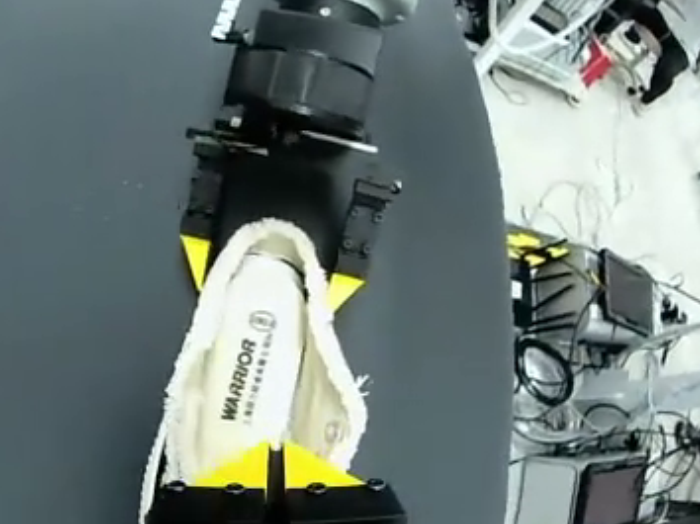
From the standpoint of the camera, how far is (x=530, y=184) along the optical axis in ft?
4.823

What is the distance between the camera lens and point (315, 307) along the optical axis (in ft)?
0.774

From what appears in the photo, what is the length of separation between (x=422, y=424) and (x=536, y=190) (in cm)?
141.6

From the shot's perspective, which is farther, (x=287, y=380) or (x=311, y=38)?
(x=287, y=380)

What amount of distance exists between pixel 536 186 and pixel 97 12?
1.508 metres

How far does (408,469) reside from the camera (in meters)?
0.269

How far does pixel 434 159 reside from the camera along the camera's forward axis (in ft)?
1.174

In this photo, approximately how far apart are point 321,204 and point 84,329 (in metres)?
0.193

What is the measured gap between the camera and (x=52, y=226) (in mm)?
249

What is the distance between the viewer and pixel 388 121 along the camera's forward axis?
1.173 feet

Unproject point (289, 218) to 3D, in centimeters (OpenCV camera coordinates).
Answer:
(-4.3, -3.2, 30.2)

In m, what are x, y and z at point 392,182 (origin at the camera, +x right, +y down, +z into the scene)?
(0.026, -0.047, 0.247)

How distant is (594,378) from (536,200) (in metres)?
0.691

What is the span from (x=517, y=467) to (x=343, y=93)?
3.688 ft

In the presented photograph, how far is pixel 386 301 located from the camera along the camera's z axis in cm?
30.3

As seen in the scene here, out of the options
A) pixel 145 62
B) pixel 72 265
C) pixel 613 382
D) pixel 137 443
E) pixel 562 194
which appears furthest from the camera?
pixel 562 194

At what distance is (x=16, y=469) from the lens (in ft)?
0.623

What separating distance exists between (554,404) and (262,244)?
3.466ft

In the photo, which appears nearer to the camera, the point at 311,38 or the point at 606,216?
the point at 311,38

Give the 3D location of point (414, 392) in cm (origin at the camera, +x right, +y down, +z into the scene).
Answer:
(4.8, 9.2, 28.7)

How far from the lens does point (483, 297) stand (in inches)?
12.91

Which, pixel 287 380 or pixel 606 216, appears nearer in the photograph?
pixel 287 380

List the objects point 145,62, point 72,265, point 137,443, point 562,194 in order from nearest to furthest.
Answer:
point 137,443
point 72,265
point 145,62
point 562,194
